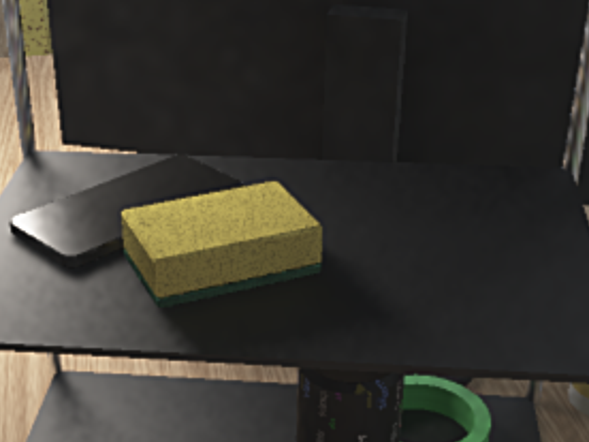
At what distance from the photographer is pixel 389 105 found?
33.15 inches

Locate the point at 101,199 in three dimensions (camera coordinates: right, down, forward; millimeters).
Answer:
(-125, -14, 710)

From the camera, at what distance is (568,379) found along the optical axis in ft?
1.854

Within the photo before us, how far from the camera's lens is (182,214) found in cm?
64.3

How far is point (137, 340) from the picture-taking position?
58.3 centimetres

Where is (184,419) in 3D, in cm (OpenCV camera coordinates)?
(-8.4, 15.2, 83.6)

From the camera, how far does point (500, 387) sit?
0.890m

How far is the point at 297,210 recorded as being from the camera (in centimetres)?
65.0

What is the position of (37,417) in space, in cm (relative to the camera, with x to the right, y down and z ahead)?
(-19.9, 15.1, 83.4)

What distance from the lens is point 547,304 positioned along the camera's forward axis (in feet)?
2.041

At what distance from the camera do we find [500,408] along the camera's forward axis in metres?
0.856

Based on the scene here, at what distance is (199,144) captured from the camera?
3.042 ft
